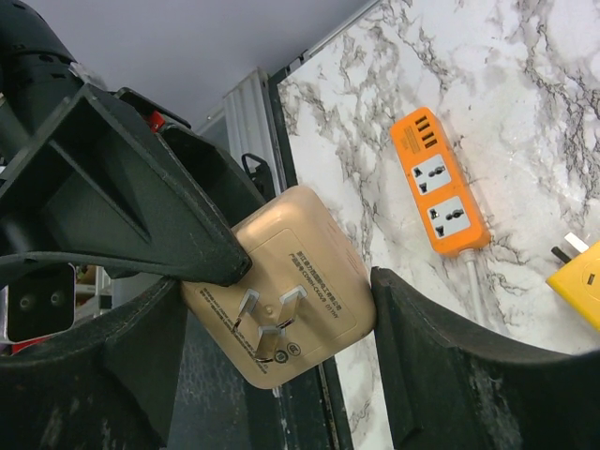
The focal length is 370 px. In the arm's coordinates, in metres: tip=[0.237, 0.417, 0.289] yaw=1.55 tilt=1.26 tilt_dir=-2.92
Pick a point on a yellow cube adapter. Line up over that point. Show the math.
Yellow cube adapter: pixel (576, 281)
Spot straight below the gripper: (288, 275)
Gap right in the image ≈ 0.091 m
Gap up in the image ≈ 0.013 m
Image right, in the arm's axes = (cos(yaw), sin(yaw)) = (cos(1.55), sin(1.55)) = (0.021, 1.000)
Image up, in the arm's axes = (-sin(yaw), cos(yaw)) = (-1.000, 0.021)
Move = gap right × image right + gap up × image up = 0.091 × (0.021, 1.000) + 0.013 × (-1.000, 0.021) = (-0.011, 0.091) m
Goal = tip + move = (0.237, 0.417) + (-0.011, 0.091) = (0.226, 0.508) m
Length of the move = √((-0.011)² + 0.091²) = 0.092 m
Already lined up (within 0.02 m)? 0.092 ≥ 0.02, so no
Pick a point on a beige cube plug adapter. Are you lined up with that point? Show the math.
Beige cube plug adapter: pixel (301, 307)
Spot straight below the gripper: (288, 275)
Gap right in the image ≈ 0.015 m
Gap up in the image ≈ -0.015 m
Image right, in the arm's axes = (cos(yaw), sin(yaw)) = (cos(1.55), sin(1.55)) = (0.021, 1.000)
Image up, in the arm's axes = (-sin(yaw), cos(yaw)) = (-1.000, 0.021)
Move = gap right × image right + gap up × image up = 0.015 × (0.021, 1.000) + (-0.015) × (-1.000, 0.021) = (0.015, 0.015) m
Goal = tip + move = (0.237, 0.417) + (0.015, 0.015) = (0.252, 0.432) m
Length of the move = √(0.015² + 0.015²) = 0.021 m
Lined up (within 0.02 m)? 0.021 ≥ 0.02, so no
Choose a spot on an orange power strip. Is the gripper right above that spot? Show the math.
Orange power strip: pixel (448, 210)
Spot straight below the gripper: (288, 275)
Gap right in the image ≈ 0.004 m
Gap up in the image ≈ 0.096 m
Image right, in the arm's axes = (cos(yaw), sin(yaw)) = (cos(1.55), sin(1.55)) = (0.021, 1.000)
Image up, in the arm's axes = (-sin(yaw), cos(yaw)) = (-1.000, 0.021)
Move = gap right × image right + gap up × image up = 0.004 × (0.021, 1.000) + 0.096 × (-1.000, 0.021) = (-0.096, 0.006) m
Goal = tip + move = (0.237, 0.417) + (-0.096, 0.006) = (0.141, 0.423) m
Length of the move = √((-0.096)² + 0.006²) = 0.096 m
Lined up (within 0.02 m)? 0.096 ≥ 0.02, so no
